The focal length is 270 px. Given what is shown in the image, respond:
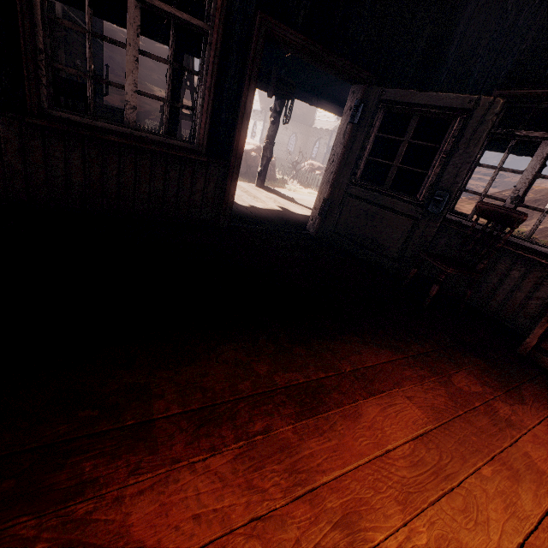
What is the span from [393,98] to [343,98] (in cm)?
481

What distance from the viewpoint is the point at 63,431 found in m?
1.06

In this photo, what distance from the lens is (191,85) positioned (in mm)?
14867

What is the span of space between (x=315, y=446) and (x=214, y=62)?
343cm

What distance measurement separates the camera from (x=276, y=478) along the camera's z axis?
1.10 meters

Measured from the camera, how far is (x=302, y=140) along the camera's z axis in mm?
31922

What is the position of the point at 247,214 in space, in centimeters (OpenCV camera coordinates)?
(-45, -102, 470)

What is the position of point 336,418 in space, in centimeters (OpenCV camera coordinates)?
(32, 75, 143)

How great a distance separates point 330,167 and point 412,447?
3.83 meters

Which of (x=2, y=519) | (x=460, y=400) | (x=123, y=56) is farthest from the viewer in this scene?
(x=123, y=56)

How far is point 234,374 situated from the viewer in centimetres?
153

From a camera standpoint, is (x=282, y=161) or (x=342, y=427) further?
(x=282, y=161)

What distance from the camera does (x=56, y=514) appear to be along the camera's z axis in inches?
33.5

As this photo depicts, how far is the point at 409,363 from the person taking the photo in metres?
2.06

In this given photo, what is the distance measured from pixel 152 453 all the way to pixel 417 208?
3.66 metres

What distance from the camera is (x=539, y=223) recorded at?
3064 millimetres

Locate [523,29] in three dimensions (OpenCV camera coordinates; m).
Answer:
(2.89, -2.83, 3.17)

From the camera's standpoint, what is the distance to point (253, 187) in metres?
7.43

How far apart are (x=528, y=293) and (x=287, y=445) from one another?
3.41 m

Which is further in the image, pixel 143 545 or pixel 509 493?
pixel 509 493

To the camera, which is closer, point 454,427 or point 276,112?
point 454,427

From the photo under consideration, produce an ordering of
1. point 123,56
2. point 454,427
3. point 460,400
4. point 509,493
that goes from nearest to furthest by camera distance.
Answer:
point 509,493 < point 454,427 < point 460,400 < point 123,56

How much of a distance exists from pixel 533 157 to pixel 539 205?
60.7 m
